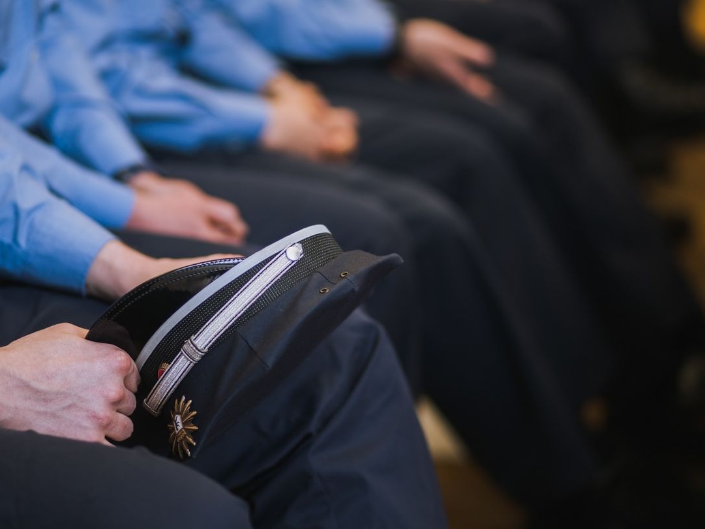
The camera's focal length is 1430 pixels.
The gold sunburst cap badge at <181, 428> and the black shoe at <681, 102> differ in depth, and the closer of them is the gold sunburst cap badge.
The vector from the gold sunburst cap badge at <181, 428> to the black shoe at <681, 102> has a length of 1.7m.
